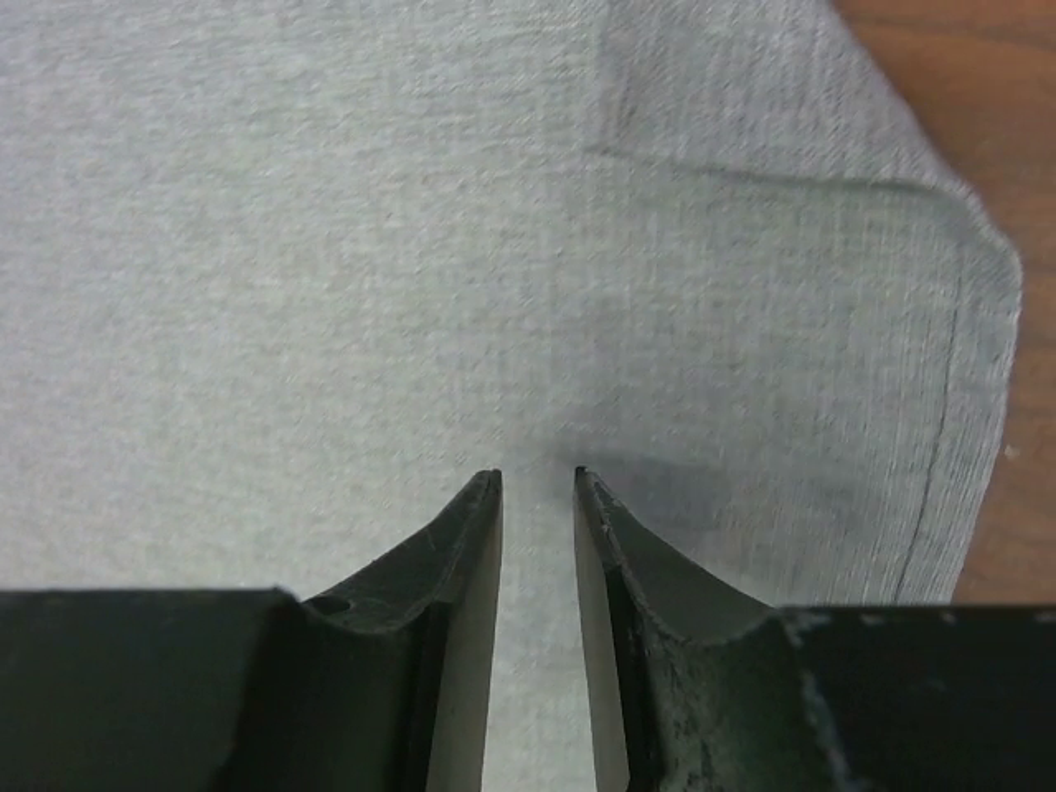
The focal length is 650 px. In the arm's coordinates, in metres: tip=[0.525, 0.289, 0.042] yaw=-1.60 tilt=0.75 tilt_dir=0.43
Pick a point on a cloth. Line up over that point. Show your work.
Cloth: pixel (342, 256)
Going straight down, the gripper lands at: (562, 462)
Gap right in the image ~ -0.063 m
Gap up in the image ~ 0.051 m
Image right, in the arm's axes = (cos(yaw), sin(yaw)) = (cos(-1.60), sin(-1.60)) = (-0.029, -1.000)
Image up, in the arm's axes = (-sin(yaw), cos(yaw)) = (1.000, -0.029)
Move = gap right * image right + gap up * image up = -0.063 * (-0.029, -1.000) + 0.051 * (1.000, -0.029) = (0.053, 0.062) m
Goal = tip + move = (0.525, 0.289) + (0.053, 0.062) = (0.578, 0.351) m
Distance to move = sqrt(0.053**2 + 0.062**2) = 0.082 m
Lined up already (within 0.02 m)? 0.082 >= 0.02, so no
